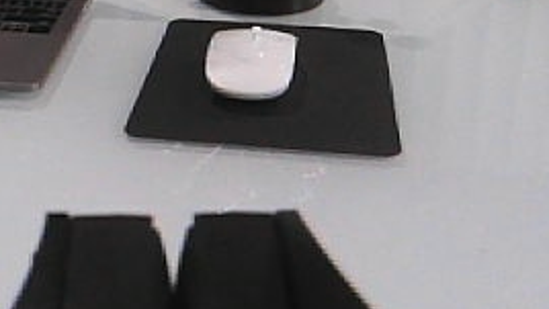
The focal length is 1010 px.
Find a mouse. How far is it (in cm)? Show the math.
Pixel: (250, 60)
Edges: (205, 63), (293, 63)
Size in pixels = 293 − 205 = 88 px
True size ≈ 5.7 cm
Depth = focal length × true size / size in pixels = 1010 × 5.7 / 88 = 65.4 cm
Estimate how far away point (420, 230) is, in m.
0.515
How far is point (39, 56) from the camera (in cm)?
70.3
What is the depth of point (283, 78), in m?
0.640
